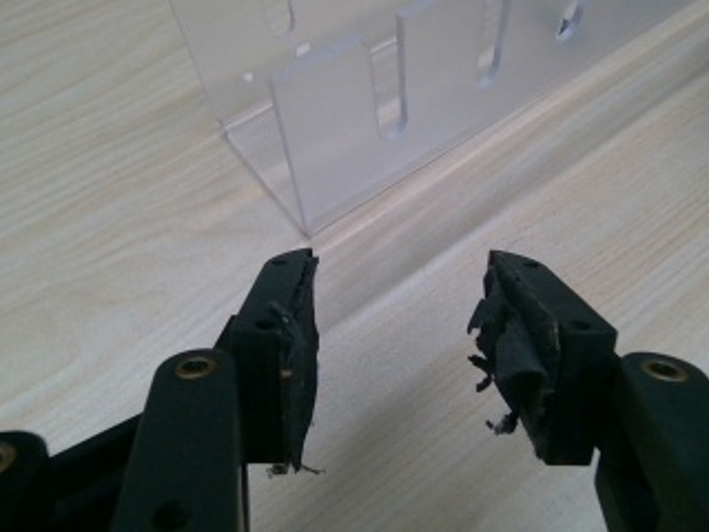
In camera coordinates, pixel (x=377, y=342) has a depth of 151 mm.
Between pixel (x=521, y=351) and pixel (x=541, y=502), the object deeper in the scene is pixel (x=541, y=502).
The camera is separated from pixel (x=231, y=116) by 193 mm.
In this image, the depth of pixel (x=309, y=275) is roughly 97 mm.
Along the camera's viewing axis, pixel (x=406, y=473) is 132 mm out.
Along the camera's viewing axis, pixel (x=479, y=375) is 144 mm out.
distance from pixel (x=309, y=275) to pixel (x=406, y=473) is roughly 70 mm
